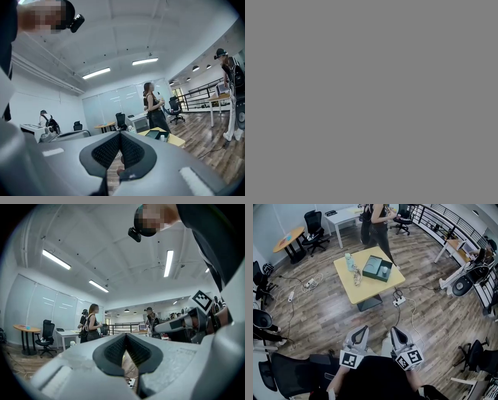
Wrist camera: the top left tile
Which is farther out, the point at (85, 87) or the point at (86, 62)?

point at (85, 87)

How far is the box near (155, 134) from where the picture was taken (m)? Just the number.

0.6

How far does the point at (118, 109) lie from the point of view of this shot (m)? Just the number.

3.2

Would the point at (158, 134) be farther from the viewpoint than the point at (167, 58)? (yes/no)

No.

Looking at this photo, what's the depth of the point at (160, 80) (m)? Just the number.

3.4

